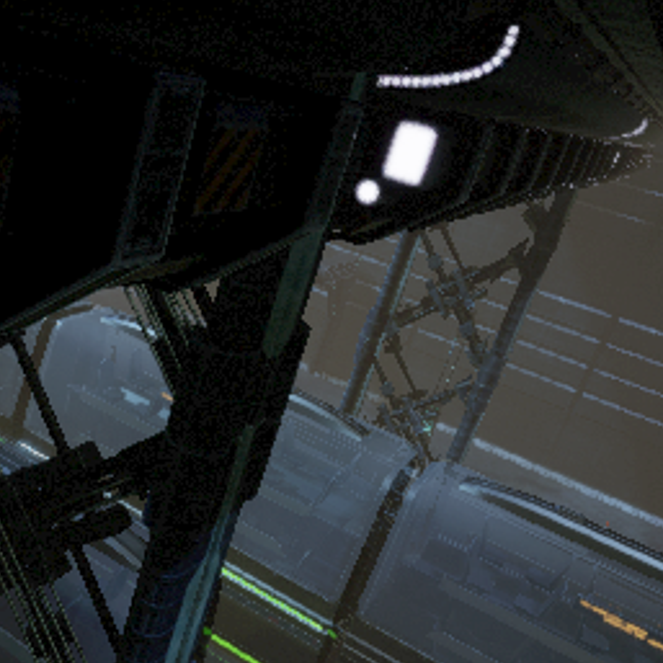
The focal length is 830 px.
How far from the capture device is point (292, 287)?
5096 millimetres

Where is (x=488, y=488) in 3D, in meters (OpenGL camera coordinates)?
(2.63, -2.84, -15.59)

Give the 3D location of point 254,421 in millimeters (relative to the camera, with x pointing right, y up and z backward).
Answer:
(-536, -594, -5372)

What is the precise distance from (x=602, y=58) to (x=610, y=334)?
907 inches

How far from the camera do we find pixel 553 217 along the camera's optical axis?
17209 millimetres

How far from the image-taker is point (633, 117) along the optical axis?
1403cm

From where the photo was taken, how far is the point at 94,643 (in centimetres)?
1120

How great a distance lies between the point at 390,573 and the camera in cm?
1706

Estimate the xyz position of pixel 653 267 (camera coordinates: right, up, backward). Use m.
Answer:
(9.99, 2.01, -29.82)

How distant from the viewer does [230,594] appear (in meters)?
16.6

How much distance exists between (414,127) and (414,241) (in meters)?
13.3

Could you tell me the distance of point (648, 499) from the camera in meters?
31.1

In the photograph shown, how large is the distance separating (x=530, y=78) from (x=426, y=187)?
1066mm

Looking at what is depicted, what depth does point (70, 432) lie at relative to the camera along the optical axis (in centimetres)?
1989

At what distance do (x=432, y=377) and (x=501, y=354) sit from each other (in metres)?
15.0

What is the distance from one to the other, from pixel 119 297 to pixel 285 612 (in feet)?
71.9

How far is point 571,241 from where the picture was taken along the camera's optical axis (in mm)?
30511

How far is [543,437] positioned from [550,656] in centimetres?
1611
